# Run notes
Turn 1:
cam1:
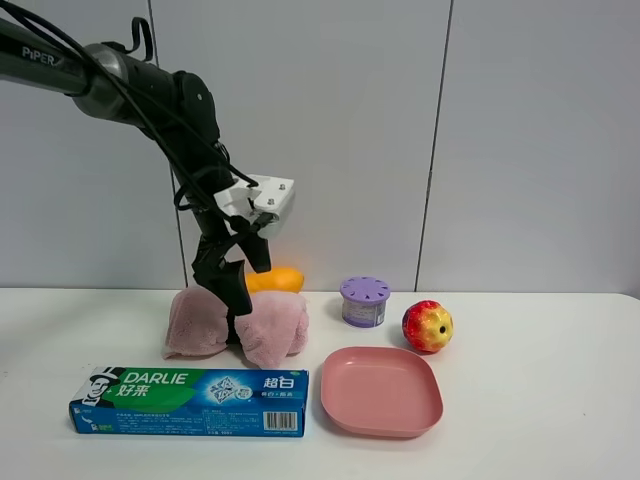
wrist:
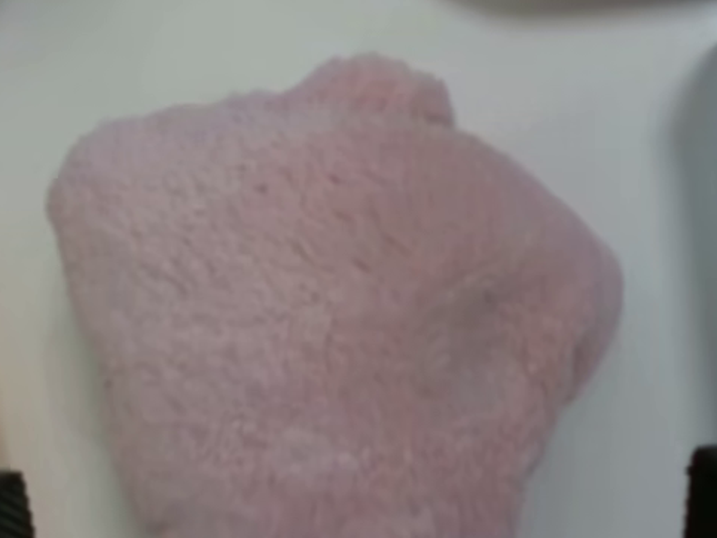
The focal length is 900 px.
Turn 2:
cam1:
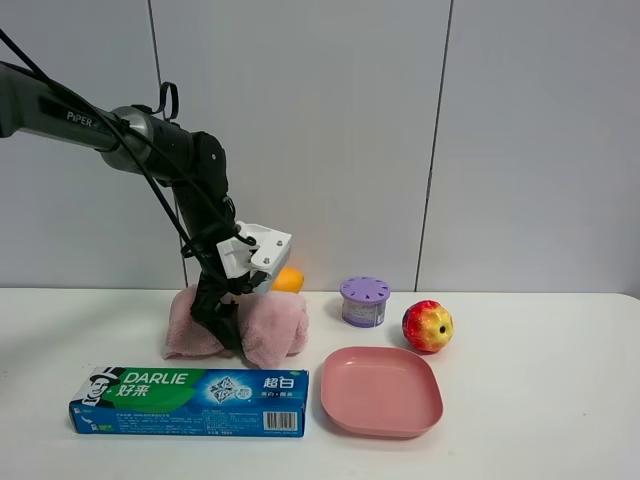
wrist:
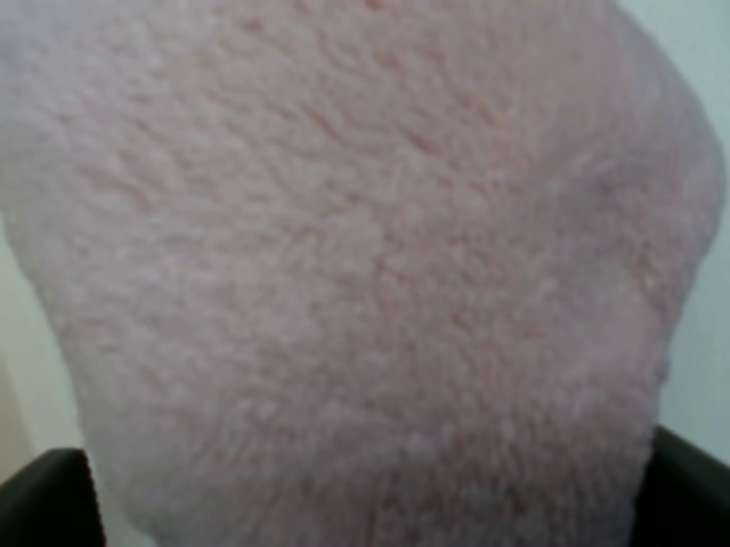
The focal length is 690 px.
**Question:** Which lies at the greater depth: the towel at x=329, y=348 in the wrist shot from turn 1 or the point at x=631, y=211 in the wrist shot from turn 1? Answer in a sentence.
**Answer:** The point at x=631, y=211 in the wrist shot from turn 1 is further away.

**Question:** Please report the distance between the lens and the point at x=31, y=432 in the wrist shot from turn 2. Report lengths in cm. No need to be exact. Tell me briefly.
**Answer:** Around 15 centimetres.

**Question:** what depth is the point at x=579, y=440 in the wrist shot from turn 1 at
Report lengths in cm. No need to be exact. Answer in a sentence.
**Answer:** I'd estimate 20 centimetres.

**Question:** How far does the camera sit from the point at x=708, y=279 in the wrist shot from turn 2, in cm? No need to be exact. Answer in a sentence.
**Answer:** The camera is 13 centimetres from the point at x=708, y=279 in the wrist shot from turn 2.

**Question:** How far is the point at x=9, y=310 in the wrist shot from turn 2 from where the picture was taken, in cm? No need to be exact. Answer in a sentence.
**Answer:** Its depth is about 15 centimetres.

